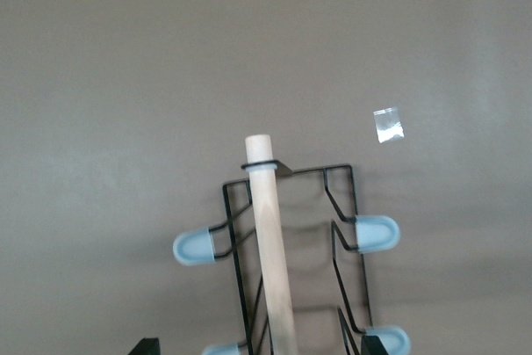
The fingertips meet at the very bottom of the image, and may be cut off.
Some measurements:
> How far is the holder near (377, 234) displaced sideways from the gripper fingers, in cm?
6.4 cm right.
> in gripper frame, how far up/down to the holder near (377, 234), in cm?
4.8 cm up.
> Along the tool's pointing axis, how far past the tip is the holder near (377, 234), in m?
Around 0.037 m.
